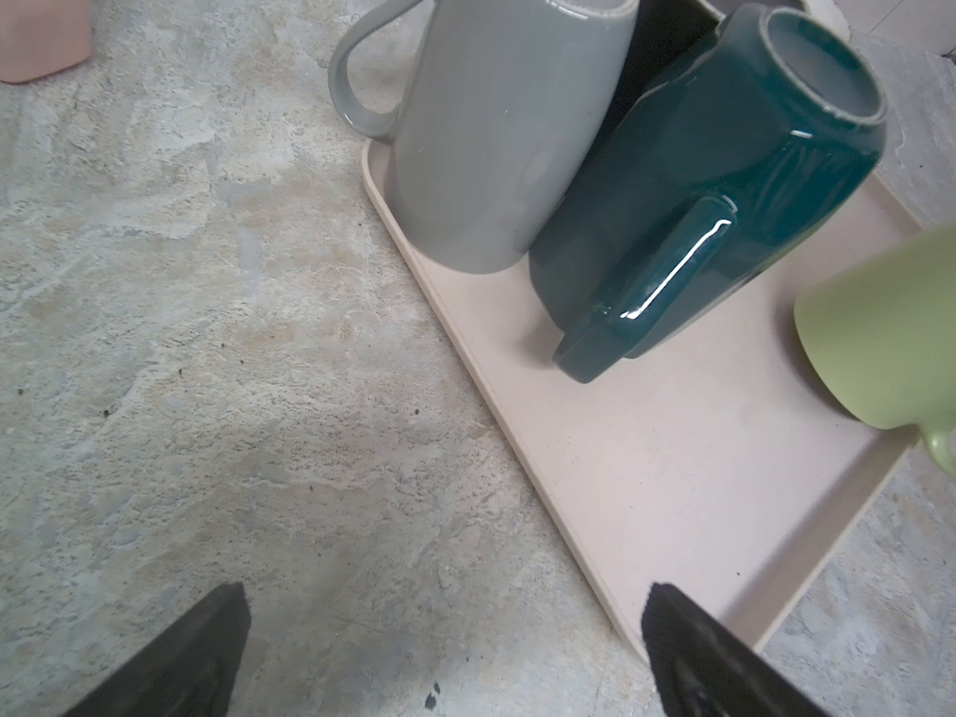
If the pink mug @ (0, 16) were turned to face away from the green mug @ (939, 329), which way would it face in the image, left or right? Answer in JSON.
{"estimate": "left"}
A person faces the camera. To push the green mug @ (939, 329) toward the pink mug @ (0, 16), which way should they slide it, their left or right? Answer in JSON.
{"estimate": "right"}
